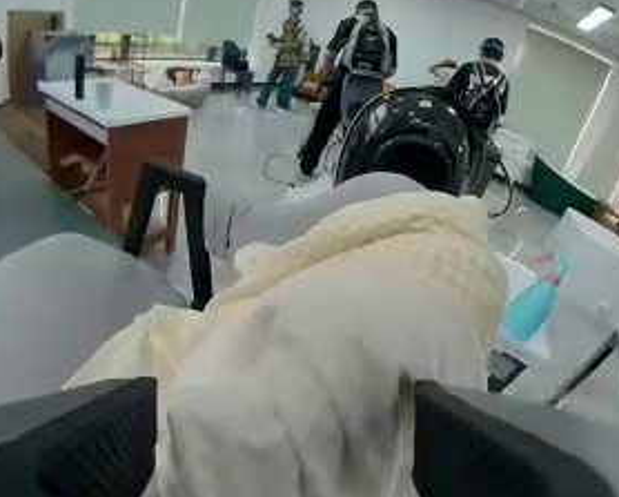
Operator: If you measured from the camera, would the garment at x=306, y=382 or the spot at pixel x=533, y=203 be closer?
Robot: the garment at x=306, y=382
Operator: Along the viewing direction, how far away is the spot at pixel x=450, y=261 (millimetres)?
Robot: about 129 millimetres
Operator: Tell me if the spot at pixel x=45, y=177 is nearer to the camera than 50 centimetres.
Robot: no
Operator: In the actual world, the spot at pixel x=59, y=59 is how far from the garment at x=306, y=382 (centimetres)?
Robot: about 349.9 centimetres
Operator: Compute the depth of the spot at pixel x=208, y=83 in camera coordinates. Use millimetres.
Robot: about 3793 millimetres
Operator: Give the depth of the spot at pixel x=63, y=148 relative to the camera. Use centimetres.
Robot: about 130.0 centimetres
